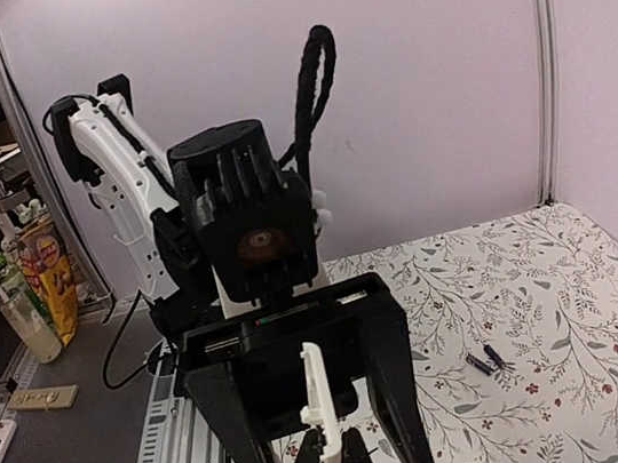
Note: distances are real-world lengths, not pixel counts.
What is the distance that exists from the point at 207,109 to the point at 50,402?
1.993ft

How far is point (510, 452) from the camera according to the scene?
34.9cm

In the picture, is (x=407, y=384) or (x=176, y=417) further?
(x=176, y=417)

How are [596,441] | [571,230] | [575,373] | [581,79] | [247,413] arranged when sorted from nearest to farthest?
1. [247,413]
2. [596,441]
3. [575,373]
4. [581,79]
5. [571,230]

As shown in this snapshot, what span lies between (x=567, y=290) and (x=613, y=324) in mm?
101

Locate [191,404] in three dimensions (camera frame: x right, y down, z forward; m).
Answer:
(-0.178, 0.256, 0.527)

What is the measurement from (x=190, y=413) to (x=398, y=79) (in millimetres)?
651

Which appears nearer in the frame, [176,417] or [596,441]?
[596,441]

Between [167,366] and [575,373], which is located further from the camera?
[167,366]

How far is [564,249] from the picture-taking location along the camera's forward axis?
608 mm

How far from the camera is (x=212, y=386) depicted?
0.142 metres

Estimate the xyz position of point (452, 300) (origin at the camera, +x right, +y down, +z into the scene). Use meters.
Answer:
(0.228, 0.109, 0.587)

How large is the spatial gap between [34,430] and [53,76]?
636 mm

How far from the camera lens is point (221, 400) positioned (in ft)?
0.453

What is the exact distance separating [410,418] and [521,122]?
0.767 metres

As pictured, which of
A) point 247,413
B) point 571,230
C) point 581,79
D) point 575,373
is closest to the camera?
point 247,413

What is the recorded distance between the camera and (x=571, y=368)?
0.410 meters

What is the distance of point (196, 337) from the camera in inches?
6.56

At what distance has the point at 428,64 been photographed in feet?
2.116

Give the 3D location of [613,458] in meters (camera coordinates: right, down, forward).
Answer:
(0.338, 0.253, 0.288)

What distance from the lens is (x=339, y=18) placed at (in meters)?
0.594

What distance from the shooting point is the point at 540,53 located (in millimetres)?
635

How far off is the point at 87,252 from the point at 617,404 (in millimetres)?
956
